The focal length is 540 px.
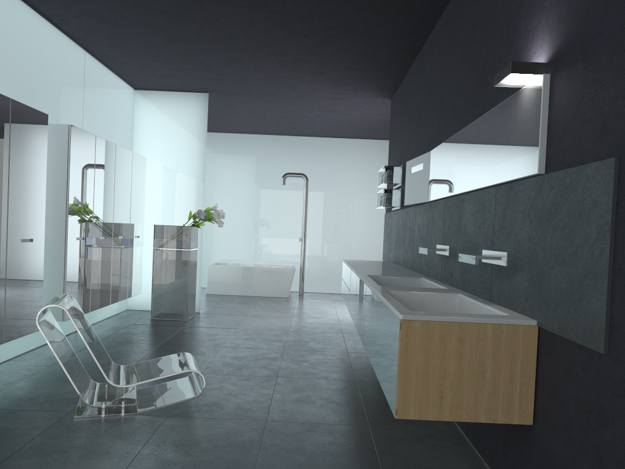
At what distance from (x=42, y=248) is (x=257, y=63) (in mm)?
3797

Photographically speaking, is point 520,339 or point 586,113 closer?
point 586,113

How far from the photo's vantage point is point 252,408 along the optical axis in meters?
4.54

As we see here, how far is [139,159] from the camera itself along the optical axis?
27.7 ft

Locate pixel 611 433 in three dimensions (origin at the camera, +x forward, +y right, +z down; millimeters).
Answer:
(2154, 1192, 744)

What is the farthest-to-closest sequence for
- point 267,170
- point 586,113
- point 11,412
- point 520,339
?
point 267,170
point 11,412
point 520,339
point 586,113

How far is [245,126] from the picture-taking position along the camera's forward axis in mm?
12145

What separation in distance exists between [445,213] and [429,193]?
2.23ft

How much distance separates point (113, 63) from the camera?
7787 mm

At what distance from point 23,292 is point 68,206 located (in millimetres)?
1252

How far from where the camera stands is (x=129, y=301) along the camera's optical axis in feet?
30.6

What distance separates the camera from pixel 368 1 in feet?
17.5

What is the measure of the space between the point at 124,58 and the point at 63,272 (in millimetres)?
3248

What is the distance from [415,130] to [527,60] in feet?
11.8

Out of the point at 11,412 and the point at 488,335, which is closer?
the point at 488,335

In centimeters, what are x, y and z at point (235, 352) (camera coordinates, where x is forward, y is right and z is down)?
(652, -92, 128)

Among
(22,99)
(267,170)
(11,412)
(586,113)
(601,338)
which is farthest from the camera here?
(267,170)

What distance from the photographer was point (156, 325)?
26.3ft

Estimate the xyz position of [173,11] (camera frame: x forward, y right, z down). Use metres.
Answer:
(5.81, -1.50, -2.52)

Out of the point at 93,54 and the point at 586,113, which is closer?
the point at 586,113

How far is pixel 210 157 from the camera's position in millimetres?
13082

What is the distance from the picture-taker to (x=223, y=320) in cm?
874

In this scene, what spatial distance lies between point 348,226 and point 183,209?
16.2 ft
